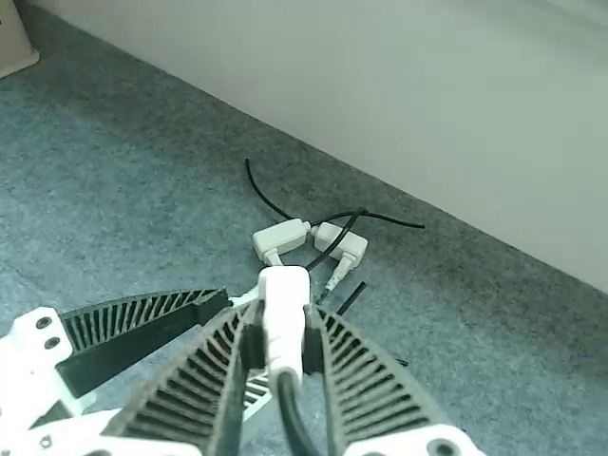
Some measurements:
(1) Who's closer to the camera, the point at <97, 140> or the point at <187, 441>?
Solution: the point at <187, 441>
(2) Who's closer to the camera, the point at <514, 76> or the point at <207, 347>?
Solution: the point at <207, 347>
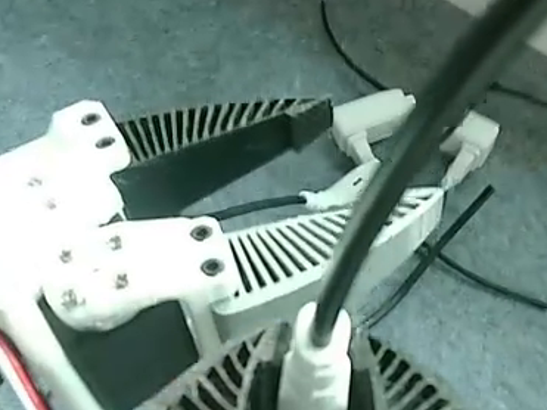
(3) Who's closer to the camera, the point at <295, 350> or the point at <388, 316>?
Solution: the point at <295, 350>
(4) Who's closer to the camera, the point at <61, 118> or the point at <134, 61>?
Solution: the point at <61, 118>
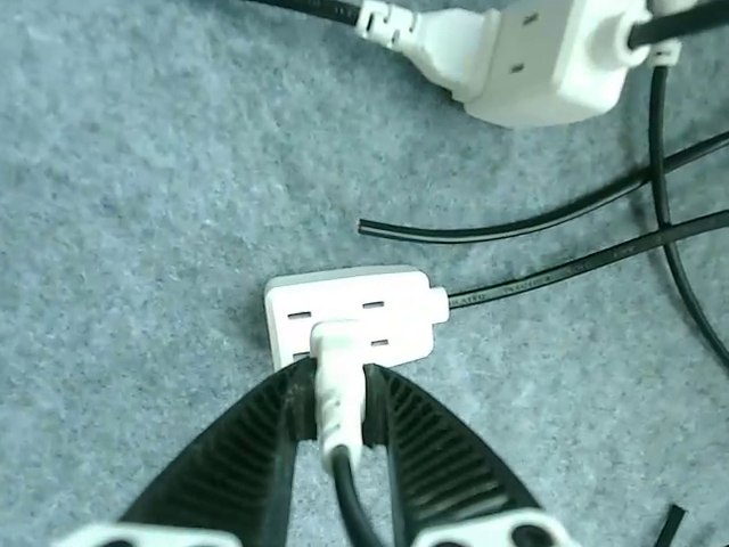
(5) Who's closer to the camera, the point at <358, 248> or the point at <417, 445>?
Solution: the point at <417, 445>
